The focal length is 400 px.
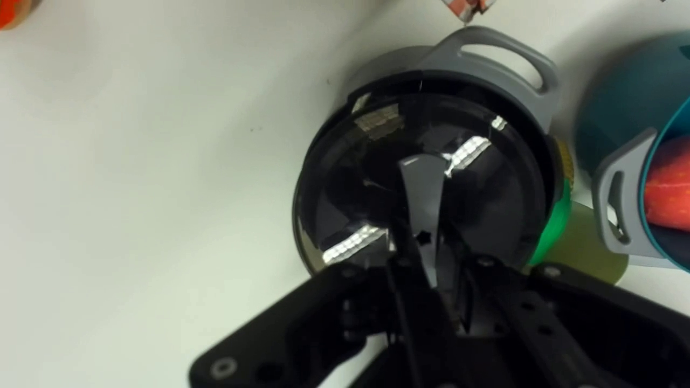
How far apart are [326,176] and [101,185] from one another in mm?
208

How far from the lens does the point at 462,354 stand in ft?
0.268

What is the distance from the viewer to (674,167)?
20.9 centimetres

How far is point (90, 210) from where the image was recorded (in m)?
0.299

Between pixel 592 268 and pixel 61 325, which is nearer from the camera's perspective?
pixel 592 268

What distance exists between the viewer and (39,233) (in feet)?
1.022

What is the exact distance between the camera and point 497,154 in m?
0.154

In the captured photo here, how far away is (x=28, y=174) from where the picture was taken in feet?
0.953

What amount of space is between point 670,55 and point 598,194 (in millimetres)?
85

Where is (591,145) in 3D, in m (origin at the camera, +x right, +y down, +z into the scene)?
(0.138, -0.028, 0.223)

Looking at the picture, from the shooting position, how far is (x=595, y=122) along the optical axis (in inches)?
8.71

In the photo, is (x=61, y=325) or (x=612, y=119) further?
(x=61, y=325)

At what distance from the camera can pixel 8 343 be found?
365mm

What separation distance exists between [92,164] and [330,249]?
0.671ft

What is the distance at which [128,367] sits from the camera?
1.199 ft

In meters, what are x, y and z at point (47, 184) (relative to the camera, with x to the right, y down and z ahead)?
(-0.222, -0.008, 0.293)

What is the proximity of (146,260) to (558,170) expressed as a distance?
29.6cm

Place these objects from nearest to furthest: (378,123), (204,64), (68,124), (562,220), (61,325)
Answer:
(378,123)
(562,220)
(204,64)
(68,124)
(61,325)

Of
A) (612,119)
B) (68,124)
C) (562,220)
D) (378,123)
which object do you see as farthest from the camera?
(68,124)

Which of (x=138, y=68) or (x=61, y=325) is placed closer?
(x=138, y=68)

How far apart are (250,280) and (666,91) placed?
283mm

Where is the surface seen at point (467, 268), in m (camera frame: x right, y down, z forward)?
(0.038, 0.023, 0.125)

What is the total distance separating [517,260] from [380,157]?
7.6 cm
